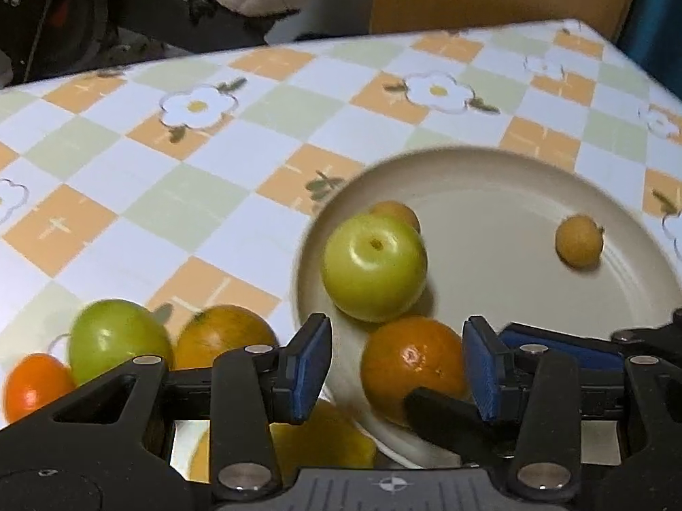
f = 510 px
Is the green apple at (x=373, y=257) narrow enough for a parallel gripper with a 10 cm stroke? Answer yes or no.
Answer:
yes
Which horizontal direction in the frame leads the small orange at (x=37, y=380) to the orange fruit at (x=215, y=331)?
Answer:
right
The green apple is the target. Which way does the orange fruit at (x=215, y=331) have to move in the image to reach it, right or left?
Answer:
right
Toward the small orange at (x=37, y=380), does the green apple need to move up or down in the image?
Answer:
down
